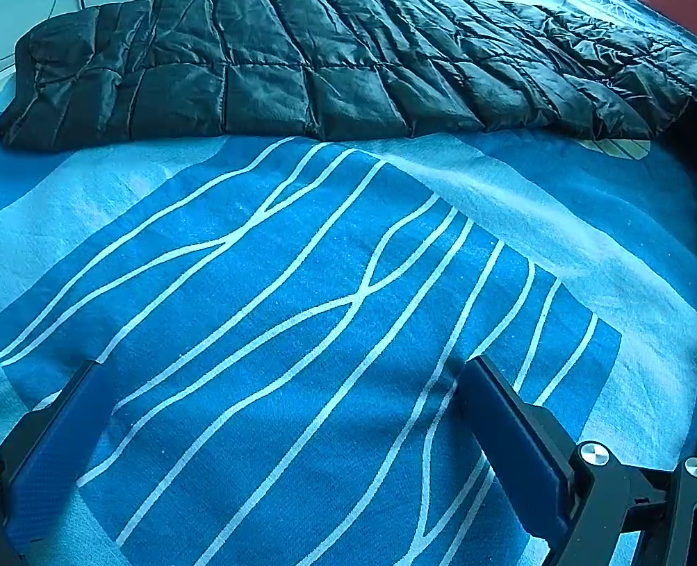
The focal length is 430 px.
Question: Let me know whether the spot at pixel [30, 383] is farther from the camera than 5 cm.
[A] No
[B] Yes
Answer: [B]

Question: How far is the blue bedsheet @ [281, 303] from me, looking through this camera?
[A] 11.5 cm
[B] 18.8 cm
Answer: [A]

Question: Can you estimate how far the spot at pixel [279, 258] is from the blue bedsheet @ [281, 303] (centimeters)?
Answer: 1.5 cm

